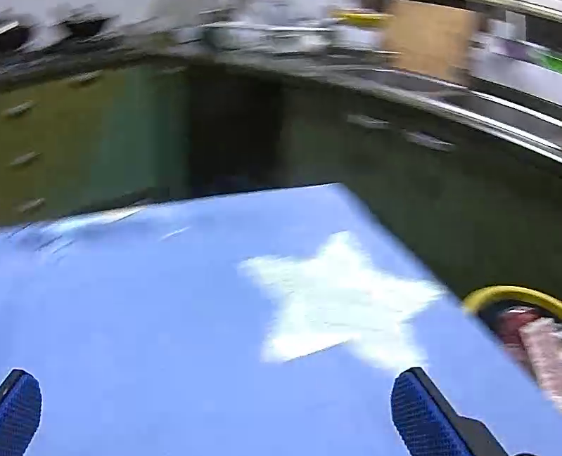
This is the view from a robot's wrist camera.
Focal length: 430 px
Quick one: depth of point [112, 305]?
41.0 cm
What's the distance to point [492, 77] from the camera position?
130.1 cm
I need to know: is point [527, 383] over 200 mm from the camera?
Yep
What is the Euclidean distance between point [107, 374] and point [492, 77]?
145.9 cm
